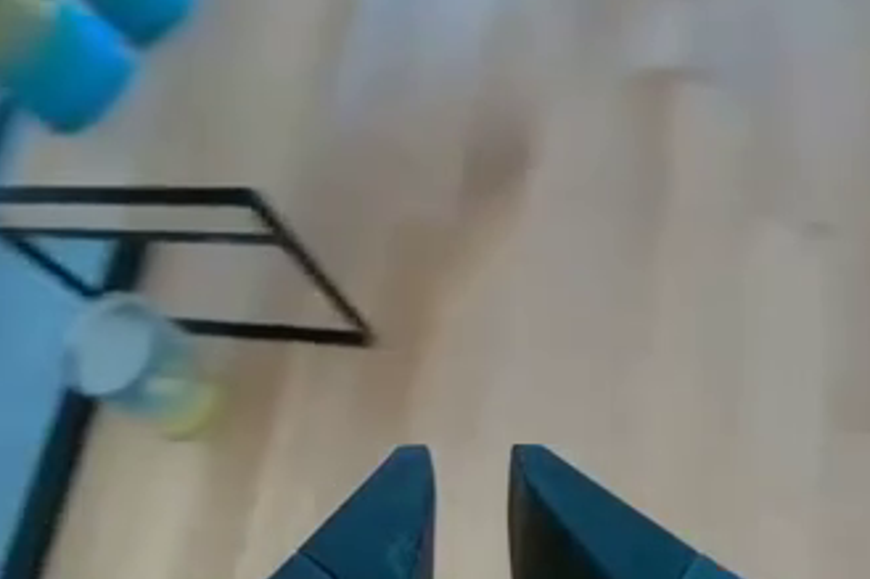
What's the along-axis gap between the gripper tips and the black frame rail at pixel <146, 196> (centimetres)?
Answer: Looks like 34.4 centimetres.
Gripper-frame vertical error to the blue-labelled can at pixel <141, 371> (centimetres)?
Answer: It's 13.7 centimetres down in the gripper's frame.
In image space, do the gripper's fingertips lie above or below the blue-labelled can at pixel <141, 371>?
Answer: The gripper's fingertips appear below the blue-labelled can at pixel <141, 371> in the picture.
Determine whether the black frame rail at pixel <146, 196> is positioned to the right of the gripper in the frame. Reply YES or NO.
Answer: NO
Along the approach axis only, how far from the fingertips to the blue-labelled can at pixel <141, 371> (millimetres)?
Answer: 373 millimetres in the pointing direction.
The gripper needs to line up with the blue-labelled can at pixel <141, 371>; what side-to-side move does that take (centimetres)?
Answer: 15.6 centimetres to the left.
